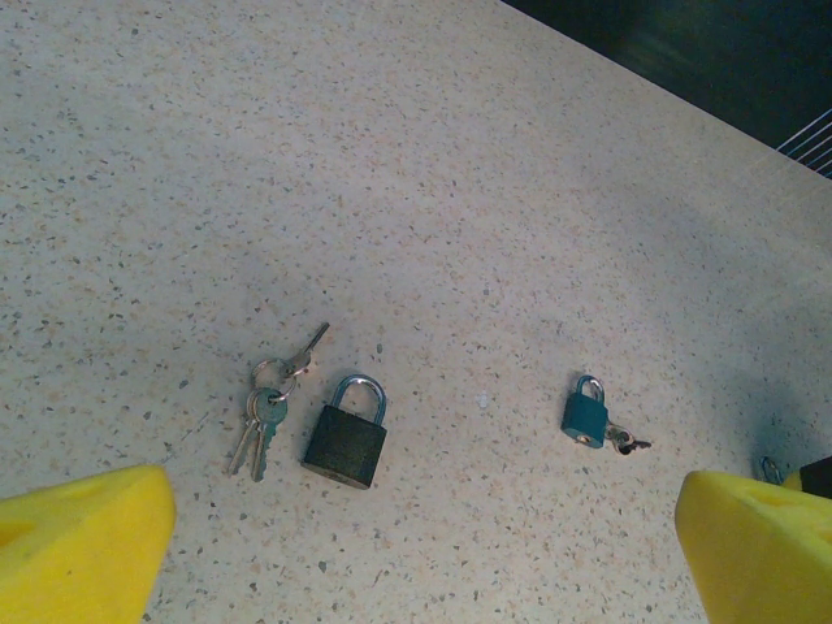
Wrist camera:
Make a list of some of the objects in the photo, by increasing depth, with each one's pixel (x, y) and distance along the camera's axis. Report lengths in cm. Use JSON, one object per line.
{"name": "silver key", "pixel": [252, 424], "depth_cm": 22.0}
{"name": "black padlock", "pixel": [346, 449], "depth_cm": 22.3}
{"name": "silver key", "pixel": [271, 406], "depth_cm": 22.5}
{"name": "silver key", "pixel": [300, 363], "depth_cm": 23.9}
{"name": "blue padlock", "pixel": [585, 420], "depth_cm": 28.9}
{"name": "silver key", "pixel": [623, 441], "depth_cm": 30.2}

